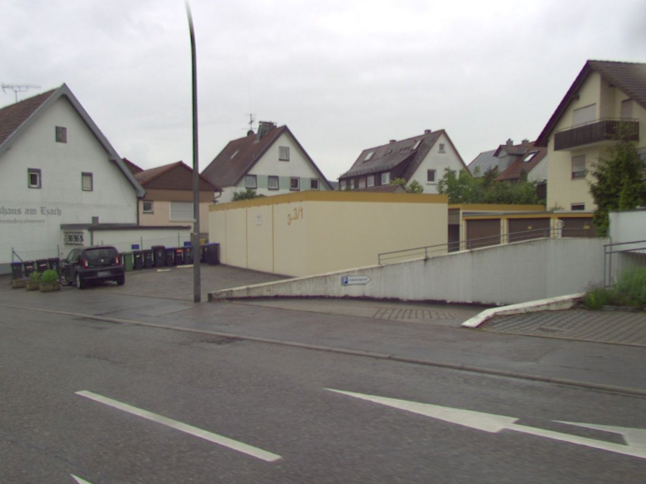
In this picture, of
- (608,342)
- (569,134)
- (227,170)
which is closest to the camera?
(608,342)

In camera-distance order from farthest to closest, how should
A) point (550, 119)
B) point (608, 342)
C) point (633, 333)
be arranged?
point (550, 119) > point (633, 333) > point (608, 342)

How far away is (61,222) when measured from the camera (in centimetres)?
3086

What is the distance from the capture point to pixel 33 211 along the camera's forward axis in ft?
97.1

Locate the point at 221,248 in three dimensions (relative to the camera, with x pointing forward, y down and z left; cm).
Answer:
(2727, 31, 504)

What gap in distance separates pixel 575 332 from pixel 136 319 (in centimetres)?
854

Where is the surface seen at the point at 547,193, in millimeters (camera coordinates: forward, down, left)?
(35916, -2965, -14216)

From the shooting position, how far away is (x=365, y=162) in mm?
59110

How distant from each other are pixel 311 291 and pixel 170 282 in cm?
816

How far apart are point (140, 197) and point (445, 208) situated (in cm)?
2105

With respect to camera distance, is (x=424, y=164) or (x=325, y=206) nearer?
(x=325, y=206)

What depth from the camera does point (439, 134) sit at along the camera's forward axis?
4943cm

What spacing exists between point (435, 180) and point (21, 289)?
3662 cm

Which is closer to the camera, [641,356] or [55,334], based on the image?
[641,356]

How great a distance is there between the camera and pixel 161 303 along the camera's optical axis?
1384 cm

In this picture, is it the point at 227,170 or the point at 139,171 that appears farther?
the point at 227,170

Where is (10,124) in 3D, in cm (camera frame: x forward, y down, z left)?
(3128, -666, 1813)

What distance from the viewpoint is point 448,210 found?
70.2 feet

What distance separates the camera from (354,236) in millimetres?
19455

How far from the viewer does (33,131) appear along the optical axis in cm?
2962

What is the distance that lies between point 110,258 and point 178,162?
17.9 metres

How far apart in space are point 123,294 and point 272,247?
623 centimetres

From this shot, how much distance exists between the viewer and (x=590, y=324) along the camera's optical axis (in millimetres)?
9406
